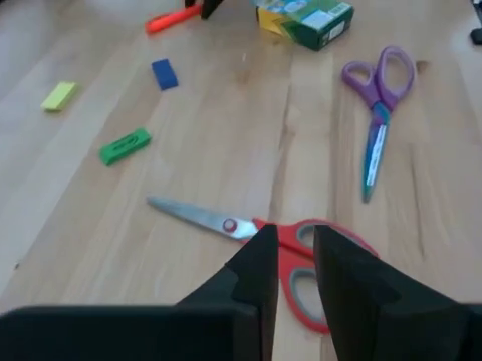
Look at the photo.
For the gripper to line up with the yellow eraser located at column 60, row 95, what vertical move in the gripper's own frame is needed, in centimetres?
Answer:
Up: 2.4 centimeters.
how should the end effector move to reach the blue eraser located at column 163, row 71, relative to itself
Report lengths in centimetres.
Answer:
Left: 13.3 centimeters / up: 4.9 centimeters / forward: 30.4 centimeters.
Which direction and how far sideways to align the fingertips with the green eraser located at column 132, row 141, in centimetres?
Answer:
Left: 14.2 centimeters.
How far is the yellow eraser located at column 60, row 95 laterally from where the fingertips are, in centimetres?
Answer:
Left: 24.4 centimeters.
